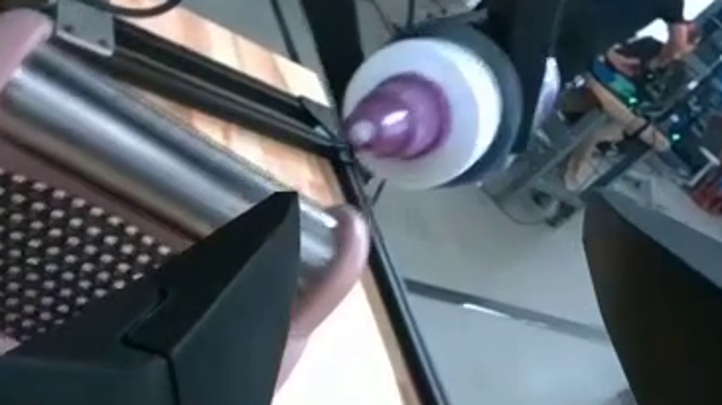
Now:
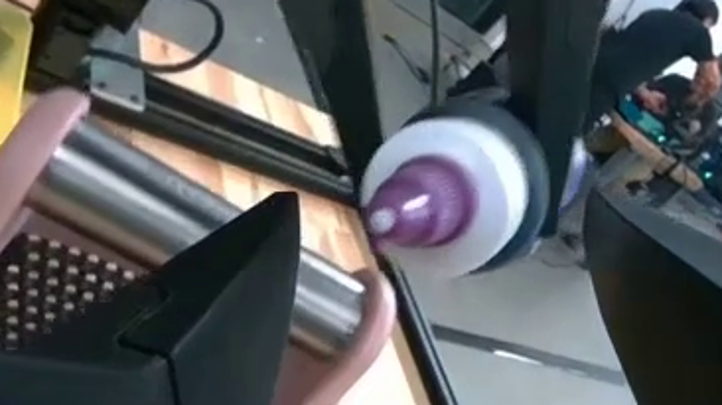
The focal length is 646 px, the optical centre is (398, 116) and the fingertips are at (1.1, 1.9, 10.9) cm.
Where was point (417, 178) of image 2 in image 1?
[396, 94]
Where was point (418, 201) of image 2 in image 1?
[397, 115]
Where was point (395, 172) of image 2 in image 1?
[375, 88]
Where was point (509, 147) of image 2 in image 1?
[484, 67]
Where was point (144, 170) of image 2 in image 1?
[111, 96]
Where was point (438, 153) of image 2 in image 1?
[417, 71]
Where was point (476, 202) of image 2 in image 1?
[451, 118]
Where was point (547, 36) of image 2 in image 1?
out of view
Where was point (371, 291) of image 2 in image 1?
[344, 226]
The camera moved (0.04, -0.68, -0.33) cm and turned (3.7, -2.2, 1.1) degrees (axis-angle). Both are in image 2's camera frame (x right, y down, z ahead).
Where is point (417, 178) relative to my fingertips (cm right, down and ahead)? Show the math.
Same point in image 1: (396, 94)
Lens distortion: small
Without the rotation = (396, 94) rotated by (-3.7, 2.2, -1.1) degrees = (421, 136)
Disparity in y = 136 − 178 = -42 px
Pixels from centre = 136 − 116 = 20 px
Depth = (focal length × move down − pixels from centre × move ahead) / disparity = (646 × (-0.68) − 20 × (-0.33)) / (-42) = (-439.28 − (-6.6)) / (-42) = -432.68 / (-42) = 10.3 cm
Right of the camera = (x − centre x) × depth / focal length = (417 − 398) × 10.3 / 646 = 0.3 cm
Down from the camera = (y − centre y) × depth / focal length = (178 − 116) × 10.3 / 646 = 1.0 cm
Offset = (right, down, depth) − fingertips = (0.3, 1.0, 10.3) − (1.1, 1.9, 10.9) = (-0.8, -0.9, -0.6) cm
Between the fingers? maybe
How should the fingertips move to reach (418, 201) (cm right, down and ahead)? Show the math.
Same point in image 1: (397, 115)
Lens distortion: small
Without the rotation = (397, 115) rotated by (-3.7, 2.2, -1.1) degrees = (422, 157)
Disparity in y = 157 − 201 = -44 px
Pixels from centre = 157 − 116 = 41 px
Depth = (focal length × move down − pixels from centre × move ahead) / disparity = (646 × (-0.68) − 41 × (-0.33)) / (-44) = (-439.28 − (-13.53)) / (-44) = -425.75 / (-44) = 9.7 cm
Right of the camera = (x − centre x) × depth / focal length = (418 − 398) × 9.7 / 646 = 0.3 cm
Down from the camera = (y − centre y) × depth / focal length = (201 − 116) × 9.7 / 646 = 1.3 cm
Offset = (right, down, depth) − fingertips = (0.3, 1.3, 9.7) − (1.1, 1.9, 10.9) = (-0.8, -0.6, -1.2) cm
Between the fingers? yes
